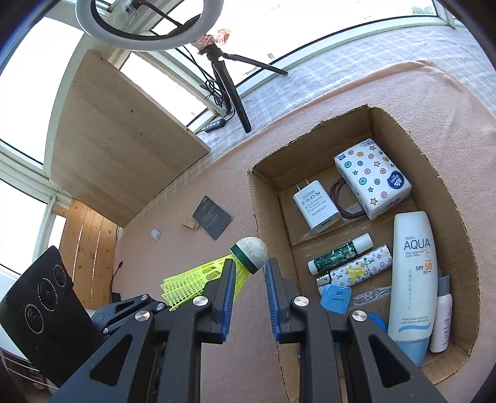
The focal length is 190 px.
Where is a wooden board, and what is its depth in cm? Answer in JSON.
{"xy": [124, 149], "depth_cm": 39.6}
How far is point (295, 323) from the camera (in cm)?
6.8
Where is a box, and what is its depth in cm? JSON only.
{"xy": [267, 217], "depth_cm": 20.6}
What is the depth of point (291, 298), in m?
0.082
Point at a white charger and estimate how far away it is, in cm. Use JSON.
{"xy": [316, 206], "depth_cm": 19.0}
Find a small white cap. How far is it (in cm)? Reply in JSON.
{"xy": [155, 233], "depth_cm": 44.0}
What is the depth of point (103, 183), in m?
0.481
